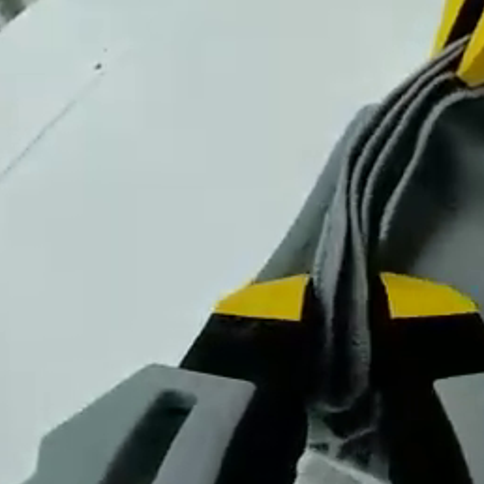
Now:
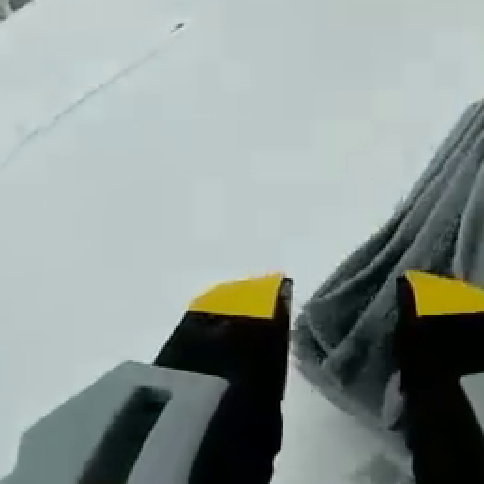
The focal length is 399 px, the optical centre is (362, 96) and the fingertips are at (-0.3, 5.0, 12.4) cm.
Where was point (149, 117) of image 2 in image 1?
[87, 158]
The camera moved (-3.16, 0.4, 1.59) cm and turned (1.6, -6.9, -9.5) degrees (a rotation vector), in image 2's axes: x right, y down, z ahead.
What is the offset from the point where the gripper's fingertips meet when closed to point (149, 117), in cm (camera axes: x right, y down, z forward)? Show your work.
Match in image 1: (87, 158)
Lens distortion: too large to triangulate
Estimated depth ≈ 28.4 cm
Right of the camera ≈ -16.9 cm
Down from the camera ≈ 1.6 cm
Offset = (right, down, depth) - fingertips = (-16.9, 1.6, 28.4) - (-0.3, 5.0, 12.4) = (-16.6, -3.4, 16.0) cm
Between the fingers? no
